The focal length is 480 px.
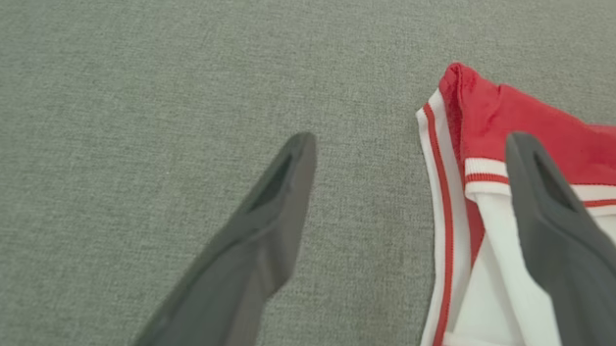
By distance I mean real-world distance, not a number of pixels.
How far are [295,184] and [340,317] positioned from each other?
0.319 ft

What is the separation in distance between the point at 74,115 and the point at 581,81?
0.256m

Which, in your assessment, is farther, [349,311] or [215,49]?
[215,49]

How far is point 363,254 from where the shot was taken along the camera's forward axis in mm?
190

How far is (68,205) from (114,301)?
44 mm

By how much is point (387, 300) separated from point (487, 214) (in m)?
0.048

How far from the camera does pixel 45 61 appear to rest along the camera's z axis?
0.246 metres

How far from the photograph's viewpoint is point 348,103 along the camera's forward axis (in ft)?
0.754

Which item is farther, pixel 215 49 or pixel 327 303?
pixel 215 49

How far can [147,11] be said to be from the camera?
270mm

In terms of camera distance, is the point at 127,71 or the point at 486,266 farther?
the point at 127,71

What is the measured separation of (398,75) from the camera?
24.2cm

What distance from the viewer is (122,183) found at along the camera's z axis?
206 mm

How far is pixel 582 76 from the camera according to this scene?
24.8cm

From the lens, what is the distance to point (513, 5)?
292 mm

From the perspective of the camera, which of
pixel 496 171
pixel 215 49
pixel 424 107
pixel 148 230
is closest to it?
pixel 496 171

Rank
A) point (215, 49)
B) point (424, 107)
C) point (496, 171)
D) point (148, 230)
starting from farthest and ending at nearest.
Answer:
point (215, 49), point (424, 107), point (148, 230), point (496, 171)

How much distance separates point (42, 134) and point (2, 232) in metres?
0.044

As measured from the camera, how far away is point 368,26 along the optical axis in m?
0.267

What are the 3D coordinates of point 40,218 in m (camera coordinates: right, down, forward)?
(-0.096, 0.015, 0.199)

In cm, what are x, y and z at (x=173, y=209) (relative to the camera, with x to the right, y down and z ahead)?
(-5.0, 1.3, 20.0)

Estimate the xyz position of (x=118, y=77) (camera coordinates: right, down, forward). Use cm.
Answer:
(-8.7, -4.5, 23.9)

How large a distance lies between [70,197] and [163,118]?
0.154 feet
